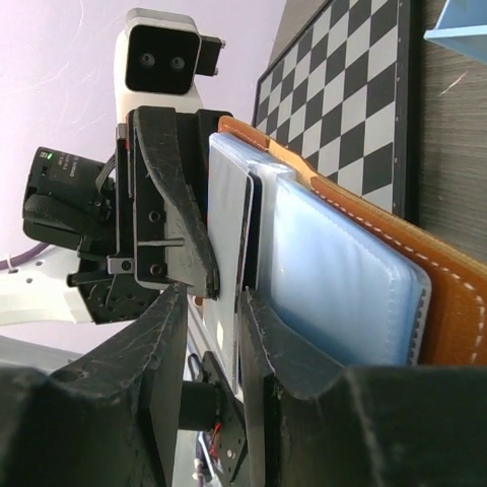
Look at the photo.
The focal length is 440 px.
Prompt: Align with the brown card holder located at 473,314: left or right? Tell me briefly.
Response: Hmm, right.

Prompt: How far ahead along the tool axis is the chessboard located at 339,86 from the TCP? A rough figure will do. Tell me briefly.
Response: The chessboard located at 339,86: 314 mm.

Prompt: How far do I need to slide sideways to line up with the chessboard located at 339,86? A rough figure will do. Tell me briefly.
Response: About 120 mm to the right.

